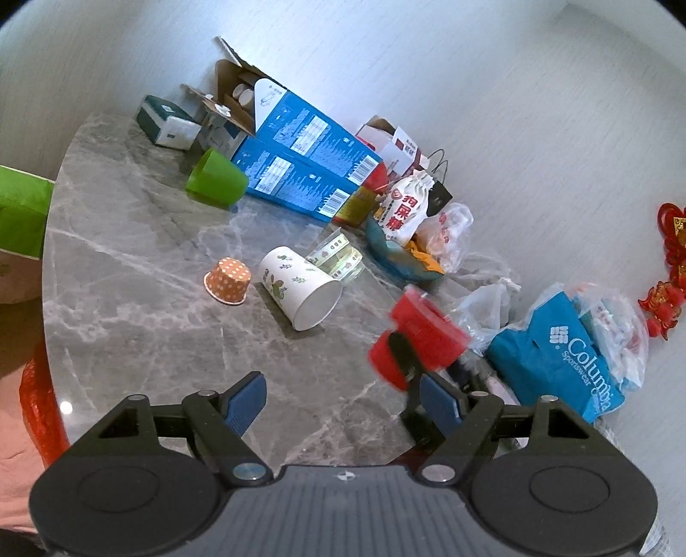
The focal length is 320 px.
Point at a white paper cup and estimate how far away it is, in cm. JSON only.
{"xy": [303, 291], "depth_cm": 31.6}
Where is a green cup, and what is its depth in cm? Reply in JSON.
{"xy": [218, 182], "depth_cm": 41.7}
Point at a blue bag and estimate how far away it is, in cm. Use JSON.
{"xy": [553, 356], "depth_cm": 64.3}
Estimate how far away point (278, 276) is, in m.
0.334
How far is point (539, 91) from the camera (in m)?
0.864
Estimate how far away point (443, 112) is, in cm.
100.1
